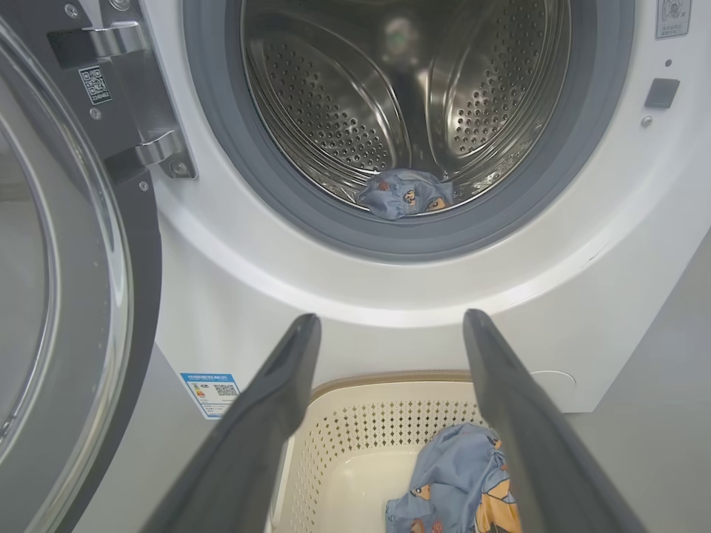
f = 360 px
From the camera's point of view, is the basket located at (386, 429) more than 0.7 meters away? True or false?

false

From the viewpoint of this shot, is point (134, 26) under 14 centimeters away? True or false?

false

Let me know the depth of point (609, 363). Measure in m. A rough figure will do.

0.42 meters

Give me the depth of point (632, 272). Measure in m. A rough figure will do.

0.33 meters

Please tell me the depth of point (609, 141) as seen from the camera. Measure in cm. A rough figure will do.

27 centimeters

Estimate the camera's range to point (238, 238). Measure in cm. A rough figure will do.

36 centimeters

